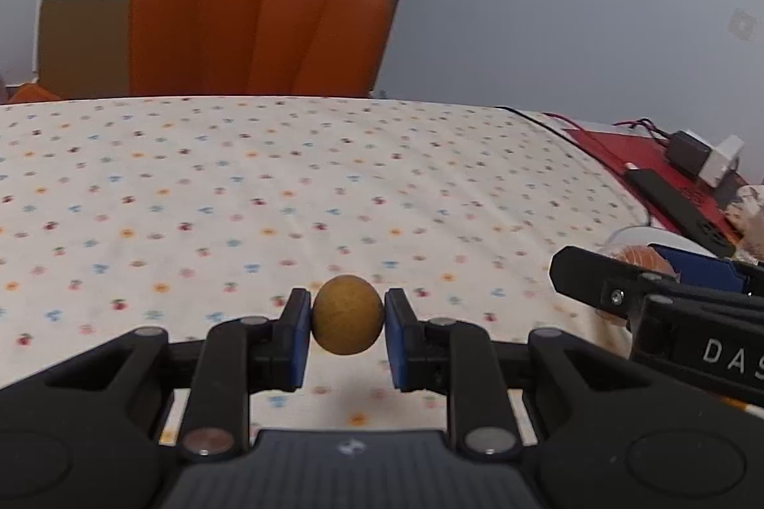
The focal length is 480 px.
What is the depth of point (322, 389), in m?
0.221
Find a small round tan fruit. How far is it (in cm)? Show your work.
Pixel: (347, 307)
Edge pixels: (347, 275), (347, 354)
Span in pixels = 354 - 275 = 79 px
Physical span ≈ 2.5 cm
Depth = focal length × physical span / span in pixels = 480 × 2.5 / 79 = 15.2 cm
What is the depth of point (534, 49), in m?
1.232
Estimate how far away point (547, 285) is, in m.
0.319
